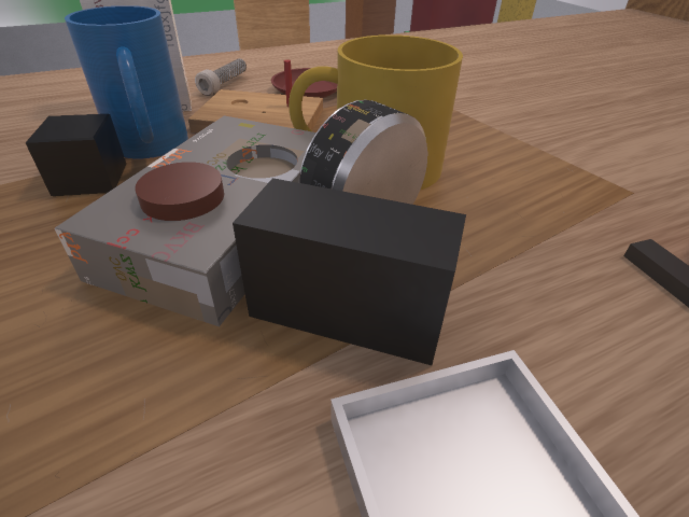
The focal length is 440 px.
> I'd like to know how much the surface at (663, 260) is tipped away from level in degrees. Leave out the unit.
1
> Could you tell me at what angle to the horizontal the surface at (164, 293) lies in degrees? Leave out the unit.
90
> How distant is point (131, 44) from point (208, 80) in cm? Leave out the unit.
15.6
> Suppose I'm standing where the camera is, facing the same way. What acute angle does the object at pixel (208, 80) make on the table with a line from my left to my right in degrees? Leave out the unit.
68
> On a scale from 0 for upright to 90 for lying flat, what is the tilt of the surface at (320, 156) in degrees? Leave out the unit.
35
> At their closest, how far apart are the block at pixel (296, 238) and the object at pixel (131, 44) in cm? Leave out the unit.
15.1
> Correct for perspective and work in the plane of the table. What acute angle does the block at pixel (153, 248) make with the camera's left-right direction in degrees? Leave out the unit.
69
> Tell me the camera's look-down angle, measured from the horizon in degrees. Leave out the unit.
40
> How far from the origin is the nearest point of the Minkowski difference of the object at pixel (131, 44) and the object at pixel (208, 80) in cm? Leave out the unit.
8.2
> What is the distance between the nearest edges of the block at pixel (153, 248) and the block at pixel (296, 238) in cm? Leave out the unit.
0.9
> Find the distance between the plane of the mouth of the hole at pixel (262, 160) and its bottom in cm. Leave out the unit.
1.0
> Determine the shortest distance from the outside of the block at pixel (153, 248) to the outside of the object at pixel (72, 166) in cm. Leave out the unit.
5.1
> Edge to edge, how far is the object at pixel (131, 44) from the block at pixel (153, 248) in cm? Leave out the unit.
3.6
